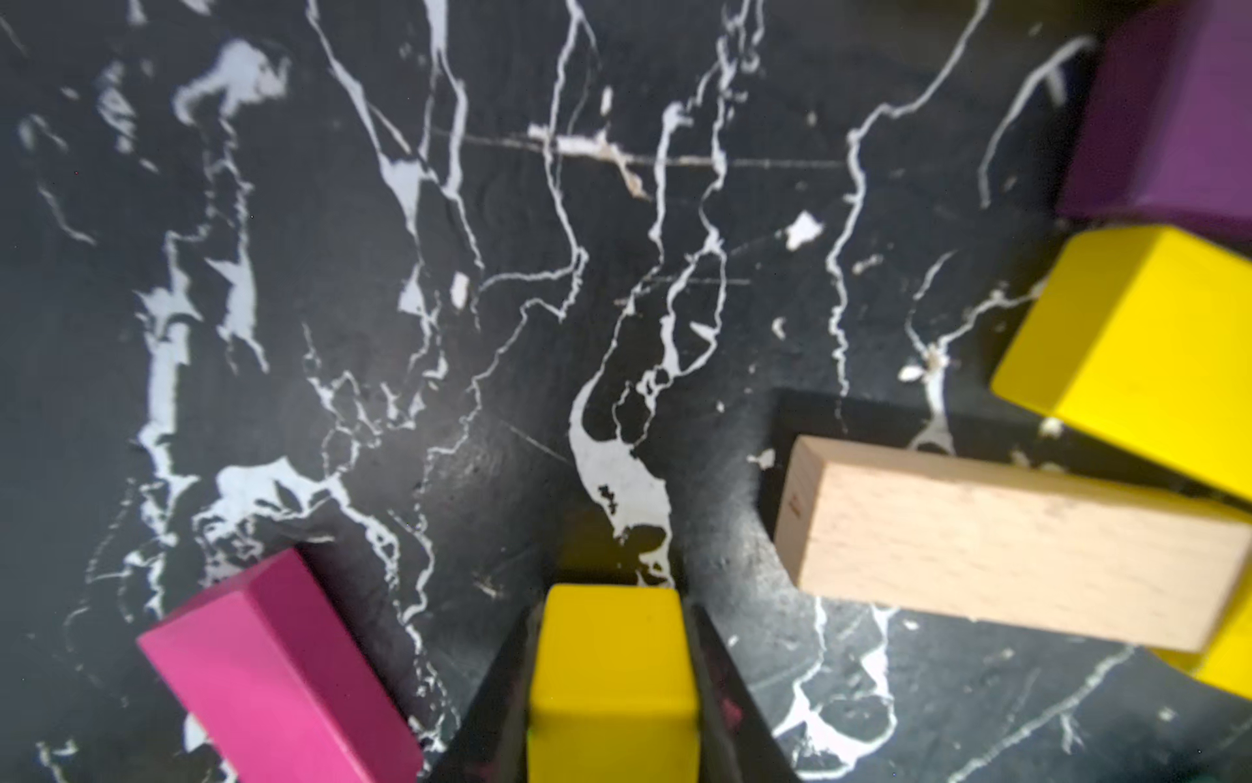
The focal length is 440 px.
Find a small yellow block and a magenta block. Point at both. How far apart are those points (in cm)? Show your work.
Small yellow block: pixel (613, 684), depth ≈ 7.3 cm
Magenta block: pixel (284, 671), depth ≈ 8.9 cm
Offset across the image ≈ 6.7 cm
Depth offset = 8.9 − 7.3 = 1.6 cm
Straight-line distance = √(offset across the image² + depth offset²) = √(6.7² + 1.6²) = 6.9 cm
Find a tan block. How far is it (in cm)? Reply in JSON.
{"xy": [1003, 542], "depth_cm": 7.8}
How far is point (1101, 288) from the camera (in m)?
0.071
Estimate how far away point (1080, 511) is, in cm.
7.7
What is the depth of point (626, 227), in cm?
8.2
